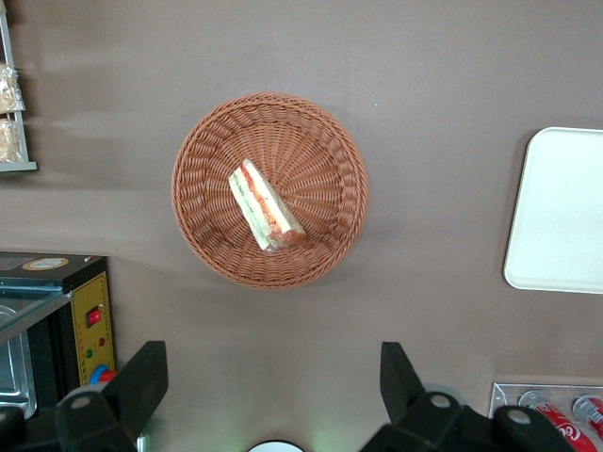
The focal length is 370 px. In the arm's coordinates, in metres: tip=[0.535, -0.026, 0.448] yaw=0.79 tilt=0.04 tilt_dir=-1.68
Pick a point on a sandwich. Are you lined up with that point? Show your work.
Sandwich: at (277, 230)
Spot straight below the gripper: (303, 211)
Error right in the picture ≈ -0.032 m
Error up in the picture ≈ -0.009 m
Picture right, in the arm's axes = (cos(yaw), sin(yaw)) = (cos(0.79), sin(0.79)) = (0.704, 0.710)
Picture up, in the arm's axes = (-sin(yaw), cos(yaw)) = (-0.710, 0.704)
Move = error right × picture right + error up × picture up = -0.032 × (0.704, 0.710) + (-0.009) × (-0.710, 0.704) = (-0.016, -0.029) m
New position = tip + move = (0.535, -0.026) + (-0.016, -0.029) = (0.519, -0.055) m
Length of the move = √((-0.016)² + (-0.029)²) = 0.033 m
Lined up (within 0.02 m)? 0.033 ≥ 0.02, so no
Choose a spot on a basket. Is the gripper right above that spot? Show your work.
Basket: at (298, 145)
Spot straight below the gripper: (303, 211)
Error right in the picture ≈ -0.007 m
Error up in the picture ≈ 0.104 m
Picture right, in the arm's axes = (cos(yaw), sin(yaw)) = (cos(0.79), sin(0.79)) = (0.704, 0.710)
Picture up, in the arm's axes = (-sin(yaw), cos(yaw)) = (-0.710, 0.704)
Move = error right × picture right + error up × picture up = -0.007 × (0.704, 0.710) + 0.104 × (-0.710, 0.704) = (-0.079, 0.068) m
New position = tip + move = (0.535, -0.026) + (-0.079, 0.068) = (0.456, 0.042) m
Length of the move = √((-0.079)² + 0.068²) = 0.104 m
Lined up (within 0.02 m)? 0.104 ≥ 0.02, so no
